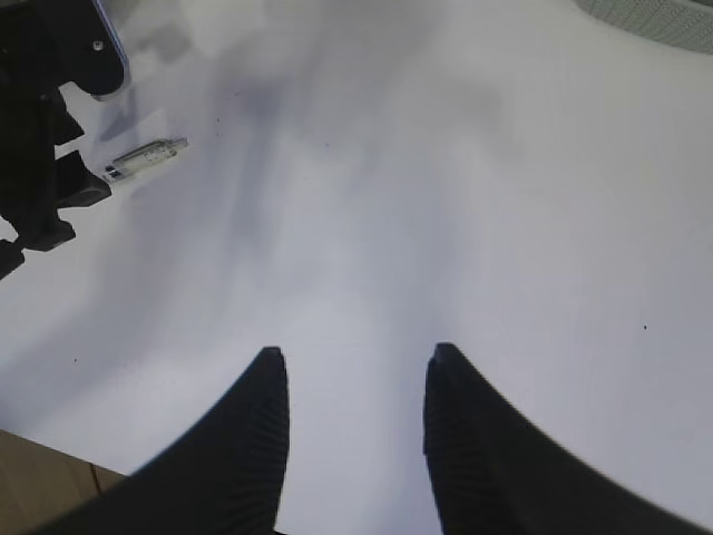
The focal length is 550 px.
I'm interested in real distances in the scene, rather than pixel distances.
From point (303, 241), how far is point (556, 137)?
18.6 centimetres

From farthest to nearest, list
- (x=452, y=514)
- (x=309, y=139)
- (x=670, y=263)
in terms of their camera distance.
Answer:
(x=309, y=139) → (x=670, y=263) → (x=452, y=514)

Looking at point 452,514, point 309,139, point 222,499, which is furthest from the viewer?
point 309,139

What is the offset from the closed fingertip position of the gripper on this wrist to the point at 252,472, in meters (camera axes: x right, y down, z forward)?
(-0.015, 0.010, -0.035)

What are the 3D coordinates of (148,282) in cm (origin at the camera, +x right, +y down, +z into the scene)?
(-15.7, 2.7, 41.1)

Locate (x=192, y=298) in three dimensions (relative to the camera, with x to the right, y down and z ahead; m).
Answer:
(-0.123, 0.038, 0.405)

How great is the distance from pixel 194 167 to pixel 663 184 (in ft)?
1.059

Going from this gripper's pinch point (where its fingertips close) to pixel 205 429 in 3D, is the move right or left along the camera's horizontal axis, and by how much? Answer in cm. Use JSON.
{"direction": "left", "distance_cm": 2.2}

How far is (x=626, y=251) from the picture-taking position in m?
0.355

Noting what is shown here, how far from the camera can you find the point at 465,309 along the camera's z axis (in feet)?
1.218

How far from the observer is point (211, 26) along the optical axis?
41.0cm

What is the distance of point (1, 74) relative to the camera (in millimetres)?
245

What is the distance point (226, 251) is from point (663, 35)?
1.055 ft

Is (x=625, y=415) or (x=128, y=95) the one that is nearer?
(x=625, y=415)

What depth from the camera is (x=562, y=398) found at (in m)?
0.359

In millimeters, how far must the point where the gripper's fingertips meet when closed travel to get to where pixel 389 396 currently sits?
270

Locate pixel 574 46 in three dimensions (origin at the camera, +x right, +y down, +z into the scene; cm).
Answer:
(14.3, -13.2, 36.5)

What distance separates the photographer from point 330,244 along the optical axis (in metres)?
0.388

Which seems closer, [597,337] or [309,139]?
[597,337]

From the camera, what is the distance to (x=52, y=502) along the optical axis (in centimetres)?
42.7

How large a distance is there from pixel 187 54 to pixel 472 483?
403mm

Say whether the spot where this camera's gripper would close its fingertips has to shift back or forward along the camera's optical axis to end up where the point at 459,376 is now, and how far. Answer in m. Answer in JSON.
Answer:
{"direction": "back", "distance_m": 0.020}

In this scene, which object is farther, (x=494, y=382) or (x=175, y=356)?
(x=175, y=356)

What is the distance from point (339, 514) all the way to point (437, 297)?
6.53 inches

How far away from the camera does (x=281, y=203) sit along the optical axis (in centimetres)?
39.6

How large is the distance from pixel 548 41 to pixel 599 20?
34 mm

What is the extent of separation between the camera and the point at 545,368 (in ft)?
1.185
